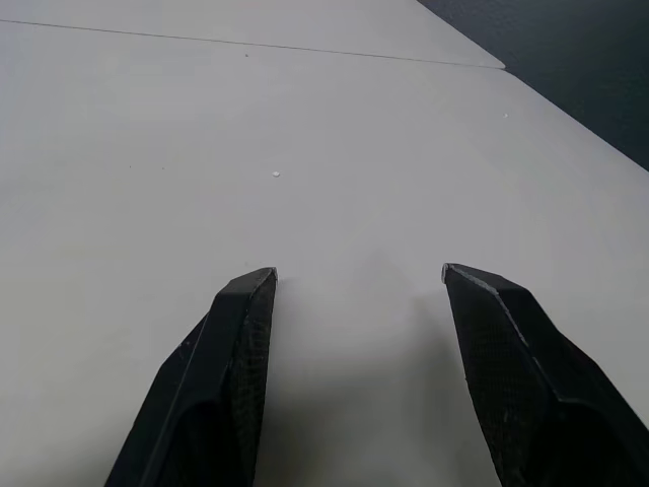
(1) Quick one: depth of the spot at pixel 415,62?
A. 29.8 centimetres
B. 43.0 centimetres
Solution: A
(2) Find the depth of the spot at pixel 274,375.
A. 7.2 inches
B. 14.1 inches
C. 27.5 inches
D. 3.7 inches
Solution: D
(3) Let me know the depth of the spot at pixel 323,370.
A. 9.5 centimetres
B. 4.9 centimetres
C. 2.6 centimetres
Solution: A
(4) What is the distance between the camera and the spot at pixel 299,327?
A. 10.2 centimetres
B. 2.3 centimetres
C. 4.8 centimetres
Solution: A
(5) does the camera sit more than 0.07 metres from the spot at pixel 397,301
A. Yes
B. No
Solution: A
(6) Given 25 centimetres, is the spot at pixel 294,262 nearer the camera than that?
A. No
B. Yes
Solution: B
